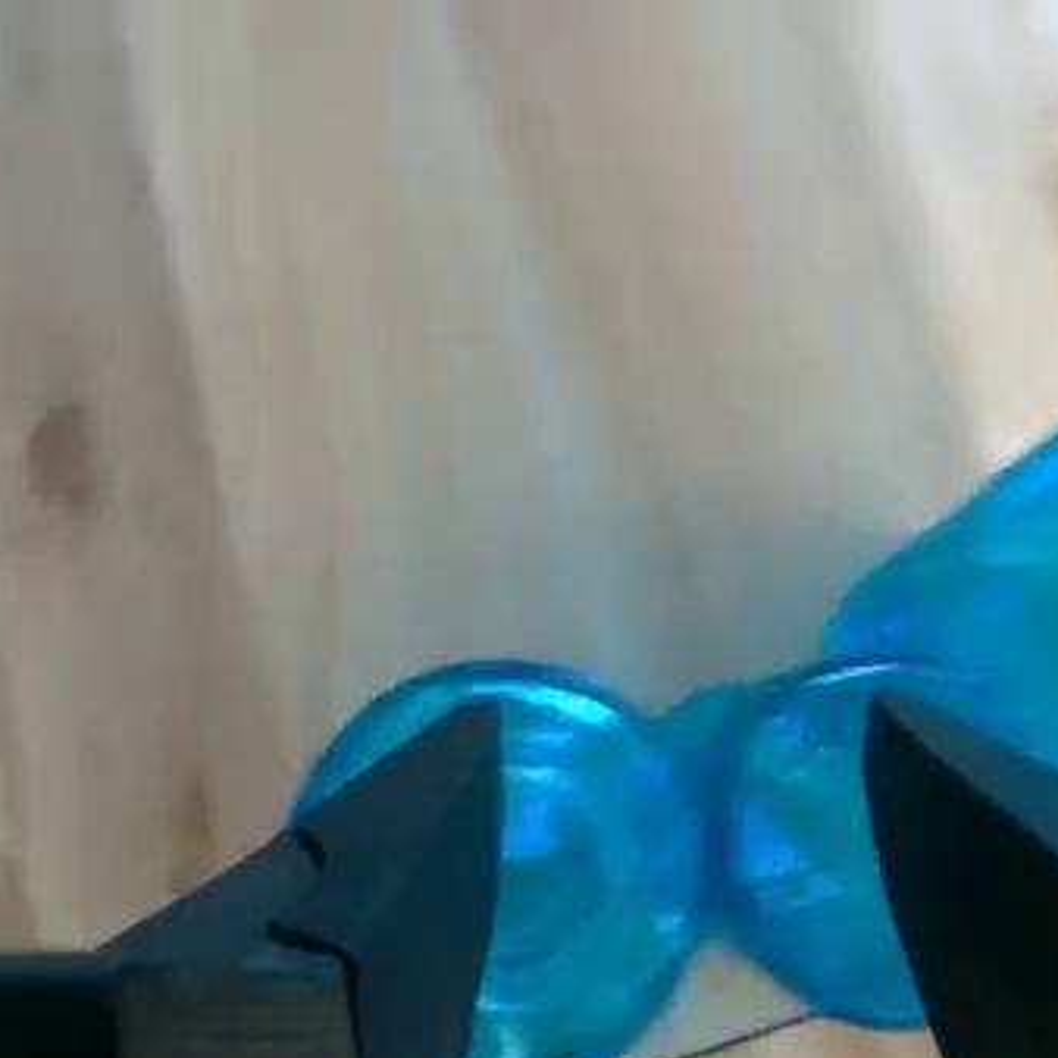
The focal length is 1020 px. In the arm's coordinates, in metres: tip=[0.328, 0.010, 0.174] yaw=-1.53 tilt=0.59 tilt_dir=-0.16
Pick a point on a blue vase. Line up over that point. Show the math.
Blue vase: pixel (605, 812)
Spot straight below the gripper: (609, 754)
Error right in the image ≈ -0.001 m
Error up in the image ≈ -0.009 m
Image right, in the arm's axes = (cos(yaw), sin(yaw)) = (cos(-1.53), sin(-1.53)) = (0.041, -0.999)
Image up, in the arm's axes = (-sin(yaw), cos(yaw)) = (0.999, 0.041)
Move = error right × image right + error up × image up = -0.001 × (0.041, -0.999) + (-0.009) × (0.999, 0.041) = (-0.009, 0.001) m
Goal = tip + move = (0.328, 0.010) + (-0.009, 0.001) = (0.319, 0.011) m
Distance to move = √((-0.009)² + 0.001²) = 0.009 m
Lined up already (within 0.02 m)? 0.009 < 0.02, so yes
